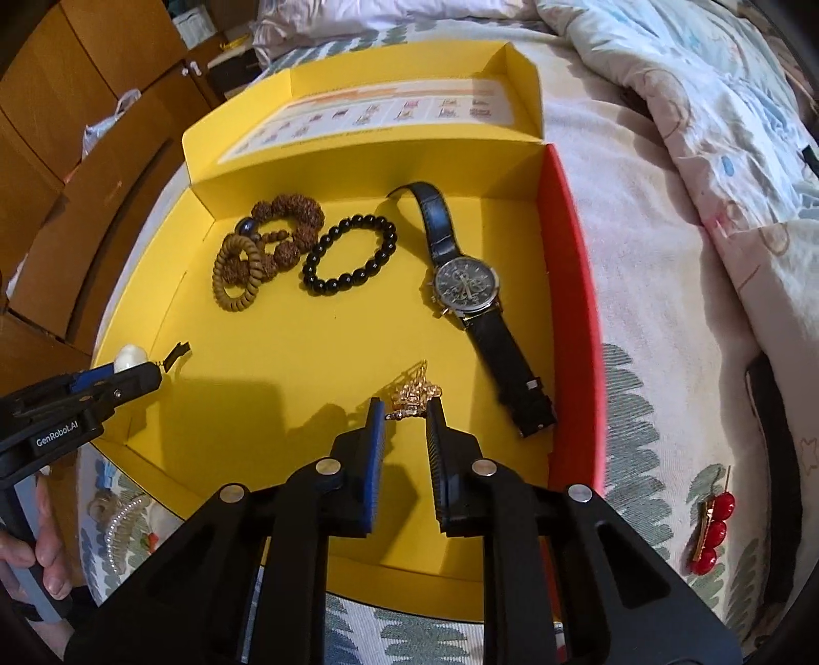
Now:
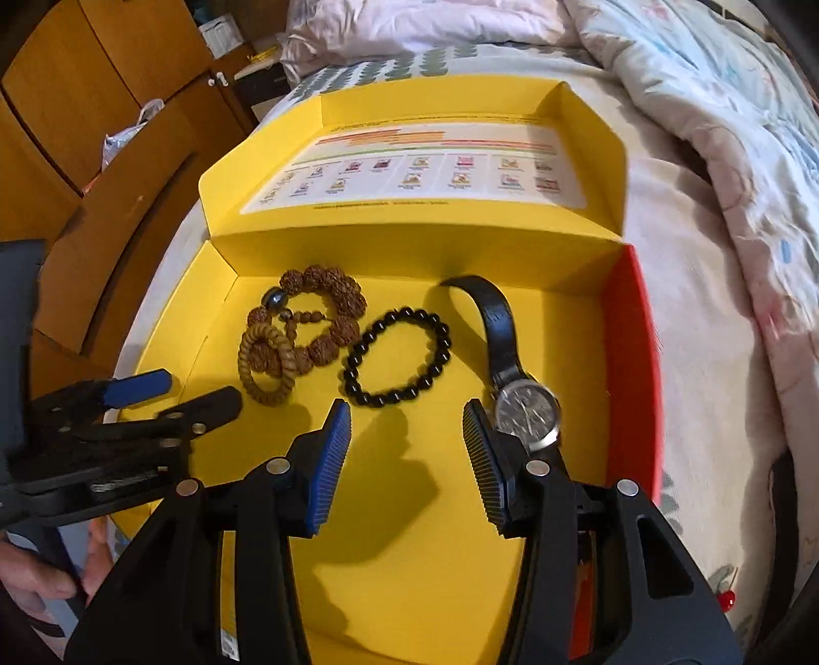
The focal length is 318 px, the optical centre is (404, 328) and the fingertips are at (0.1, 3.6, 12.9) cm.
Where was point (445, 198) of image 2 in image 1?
[390, 126]
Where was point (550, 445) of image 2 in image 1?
[490, 308]
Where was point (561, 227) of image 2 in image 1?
[487, 135]
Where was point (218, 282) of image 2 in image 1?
[197, 224]
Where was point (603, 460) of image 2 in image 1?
[548, 334]
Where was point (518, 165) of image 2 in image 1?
[457, 103]
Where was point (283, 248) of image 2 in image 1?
[254, 187]
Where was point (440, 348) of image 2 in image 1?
[387, 240]
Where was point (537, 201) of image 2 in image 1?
[468, 122]
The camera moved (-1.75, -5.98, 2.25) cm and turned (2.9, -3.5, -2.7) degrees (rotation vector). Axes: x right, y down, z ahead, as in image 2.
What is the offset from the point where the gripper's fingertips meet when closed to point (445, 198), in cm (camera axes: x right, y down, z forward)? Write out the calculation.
In image 1: (390, 126)
Lens distortion: too large to triangulate
Depth ≈ 19.5 cm
Right of the camera ≈ 2.7 cm
Down from the camera ≈ -8.6 cm
Offset = (right, down, depth) - fingertips = (2.7, -8.6, 19.5) - (0.1, 3.6, 12.9) = (2.6, -12.2, 6.6) cm
Between the fingers? no
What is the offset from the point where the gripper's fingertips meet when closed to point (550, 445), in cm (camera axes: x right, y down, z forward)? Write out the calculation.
In image 1: (490, 308)
Lens distortion: too large to triangulate
Depth ≈ 14.4 cm
Right of the camera ≈ 7.5 cm
Down from the camera ≈ 6.0 cm
Offset = (right, down, depth) - fingertips = (7.5, 6.0, 14.4) - (0.1, 3.6, 12.9) = (7.4, 2.4, 1.5) cm
Between the fingers? no
